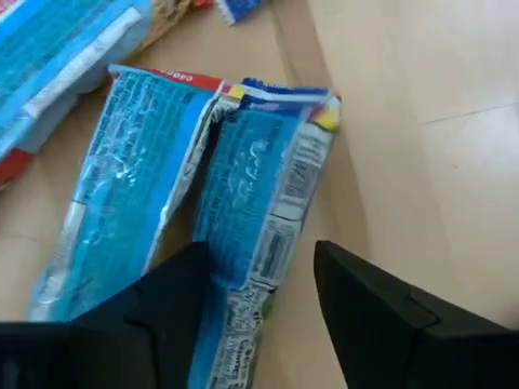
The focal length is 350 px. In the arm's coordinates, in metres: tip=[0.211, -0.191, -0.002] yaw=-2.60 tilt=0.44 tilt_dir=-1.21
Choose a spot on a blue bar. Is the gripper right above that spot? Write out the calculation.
Blue bar: at (266, 205)
Spot straight below the gripper: (261, 259)
Gap right in the picture: about -0.001 m
Gap up in the picture: about 0.016 m
Picture right, in the arm's axes = (cos(yaw), sin(yaw)) = (cos(-2.60), sin(-2.60)) = (-0.857, -0.516)
Picture up, in the arm's axes = (-sin(yaw), cos(yaw)) = (0.516, -0.857)
Move = gap right * picture right + gap up * picture up = -0.001 * (-0.857, -0.516) + 0.016 * (0.516, -0.857) = (0.009, -0.013) m
Goal = tip + move = (0.211, -0.191) + (0.009, -0.013) = (0.220, -0.204) m
Length of the move = sqrt(0.009^2 + (-0.013)^2) = 0.016 m
Lined up (within 0.02 m)? 0.016 < 0.02, so yes
